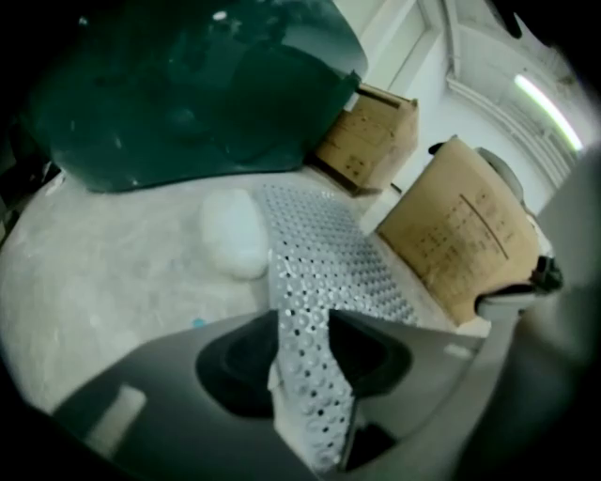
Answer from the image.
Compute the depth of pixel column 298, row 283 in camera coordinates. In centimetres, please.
22.1 centimetres

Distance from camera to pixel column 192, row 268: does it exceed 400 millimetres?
Nope

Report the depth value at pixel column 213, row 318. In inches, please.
5.9 inches

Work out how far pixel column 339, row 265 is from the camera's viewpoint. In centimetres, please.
29.7 centimetres

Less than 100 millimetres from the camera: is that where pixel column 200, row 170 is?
Nope

